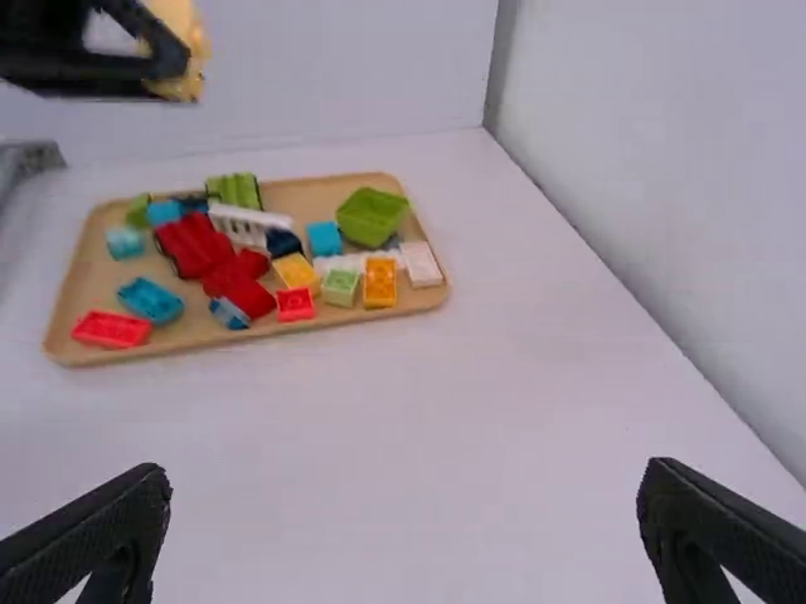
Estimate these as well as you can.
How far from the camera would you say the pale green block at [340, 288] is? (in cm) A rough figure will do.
48 cm

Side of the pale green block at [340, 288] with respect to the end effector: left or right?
left

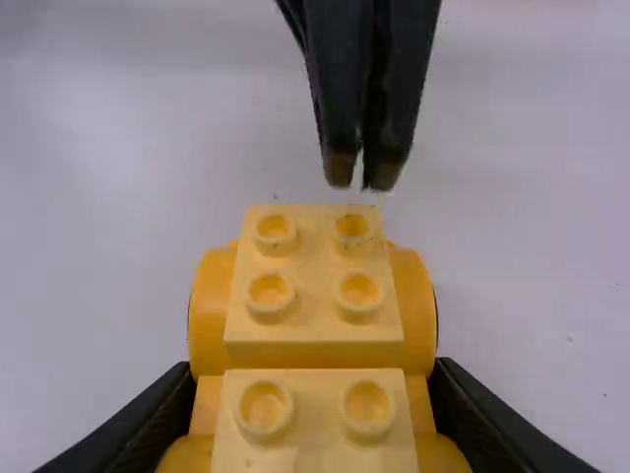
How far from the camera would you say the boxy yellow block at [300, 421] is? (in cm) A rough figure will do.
6 cm

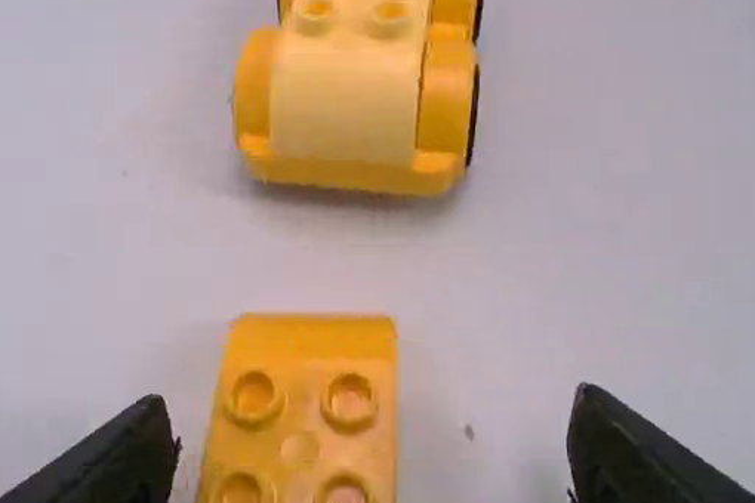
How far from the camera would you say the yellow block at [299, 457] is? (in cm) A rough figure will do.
9 cm

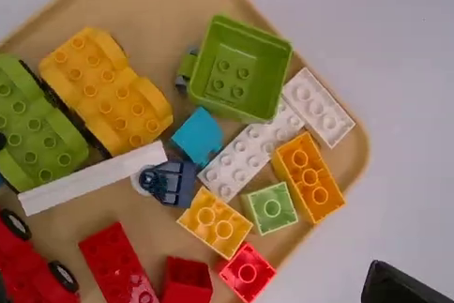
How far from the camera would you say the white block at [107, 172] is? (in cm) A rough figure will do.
24 cm

